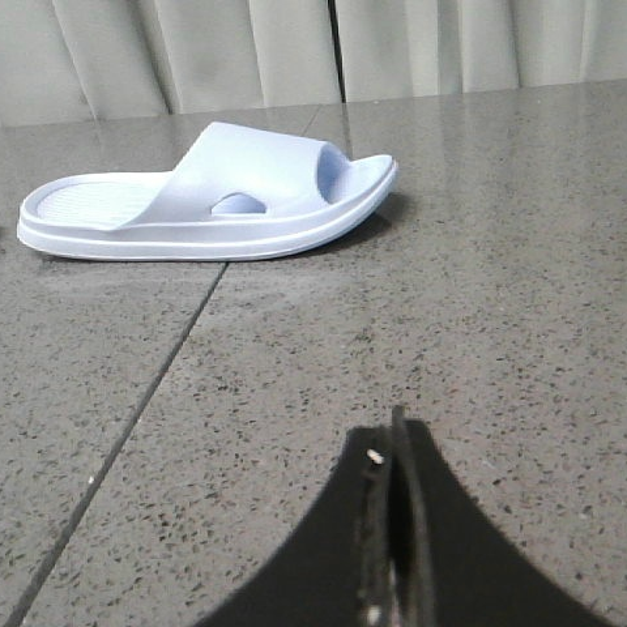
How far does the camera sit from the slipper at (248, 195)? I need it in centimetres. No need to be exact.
about 37 cm
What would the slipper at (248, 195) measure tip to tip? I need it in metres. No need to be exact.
about 0.23 m
